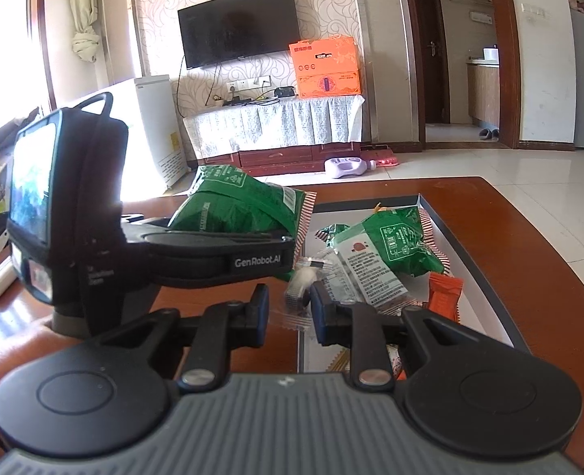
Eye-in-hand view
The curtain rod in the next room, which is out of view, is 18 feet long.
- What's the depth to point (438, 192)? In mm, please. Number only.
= 496
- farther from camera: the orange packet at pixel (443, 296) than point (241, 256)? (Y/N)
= Y.
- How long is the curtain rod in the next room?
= 18 feet
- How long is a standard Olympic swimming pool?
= A standard Olympic swimming pool is 50 metres long.
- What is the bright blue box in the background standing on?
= The box is orange; it's on a cloth-covered table.
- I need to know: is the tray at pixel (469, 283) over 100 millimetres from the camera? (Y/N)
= Y.
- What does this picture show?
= A black gripper reaches over a tray of colourful packets on a brown table, with a room and a doorway behind it.
